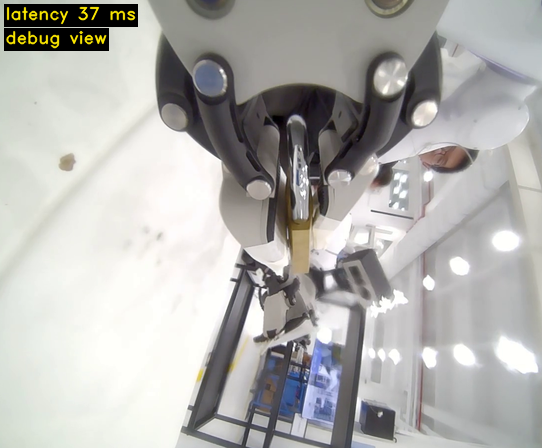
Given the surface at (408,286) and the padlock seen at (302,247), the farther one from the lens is the surface at (408,286).
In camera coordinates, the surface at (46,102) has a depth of 16.5 cm.
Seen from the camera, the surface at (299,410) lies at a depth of 373.7 cm.
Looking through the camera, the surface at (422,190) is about 515.8 cm away.
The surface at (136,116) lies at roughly 24.1 cm from the camera.
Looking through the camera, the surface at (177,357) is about 38.5 cm away.
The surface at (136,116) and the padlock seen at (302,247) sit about 22.3 cm from each other.
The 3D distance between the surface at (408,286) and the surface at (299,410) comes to 343.1 cm.
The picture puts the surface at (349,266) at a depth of 27.5 cm.
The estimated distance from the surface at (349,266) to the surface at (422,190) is 598.8 cm.
